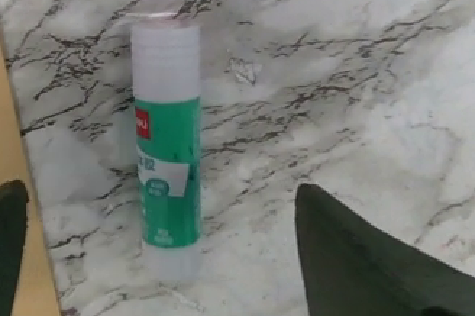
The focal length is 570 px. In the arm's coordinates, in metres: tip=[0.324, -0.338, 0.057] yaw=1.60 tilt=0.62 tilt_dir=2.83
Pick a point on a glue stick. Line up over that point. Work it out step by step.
Glue stick: at (164, 45)
Where the gripper would land: (146, 165)
Gap right in the image ~ 0.006 m
Gap up in the image ~ 0.035 m
Image right, in the arm's axes = (cos(yaw), sin(yaw)) = (cos(1.60), sin(1.60)) = (-0.029, 1.000)
Image up, in the arm's axes = (-sin(yaw), cos(yaw)) = (-1.000, -0.029)
Move = gap right * image right + gap up * image up = 0.006 * (-0.029, 1.000) + 0.035 * (-1.000, -0.029) = (-0.035, 0.005) m
New position = tip + move = (0.324, -0.338) + (-0.035, 0.005) = (0.289, -0.333) m
Length of the move = sqrt((-0.035)**2 + 0.005**2) = 0.035 m
Lined up before the move (within 0.02 m)? 0.035 >= 0.02, so no
